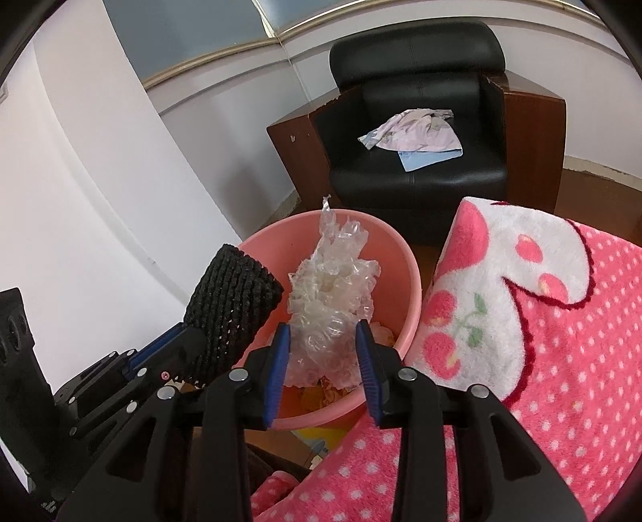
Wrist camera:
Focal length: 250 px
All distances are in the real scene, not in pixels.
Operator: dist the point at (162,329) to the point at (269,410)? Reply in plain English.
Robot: Approximately 92.0 cm.
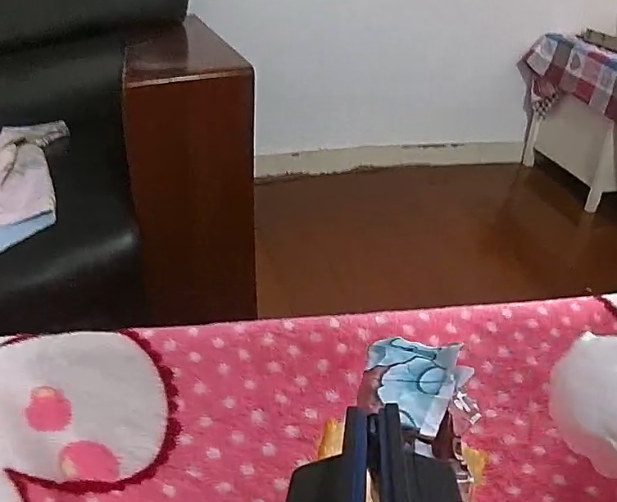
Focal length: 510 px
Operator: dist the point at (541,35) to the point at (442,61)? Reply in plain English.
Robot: Approximately 41.4 cm.
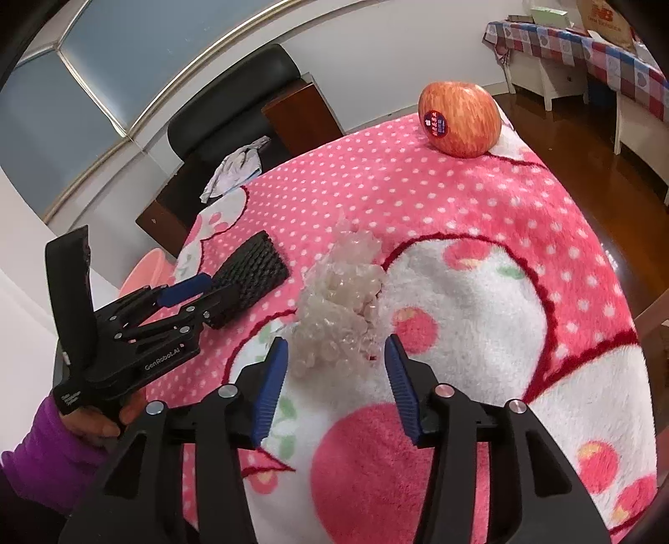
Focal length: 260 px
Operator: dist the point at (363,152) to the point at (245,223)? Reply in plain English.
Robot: Approximately 17.8 cm.
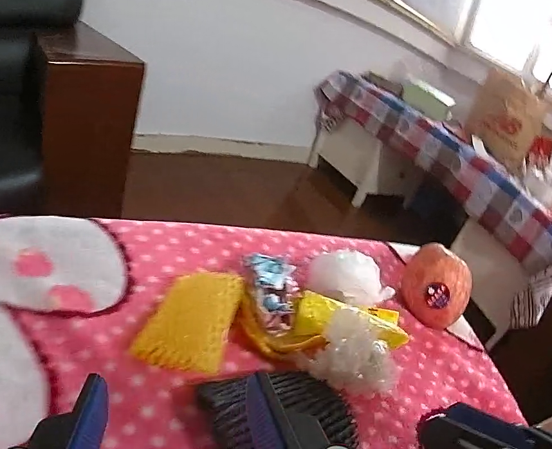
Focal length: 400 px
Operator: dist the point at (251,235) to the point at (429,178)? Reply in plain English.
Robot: Approximately 184.1 cm.
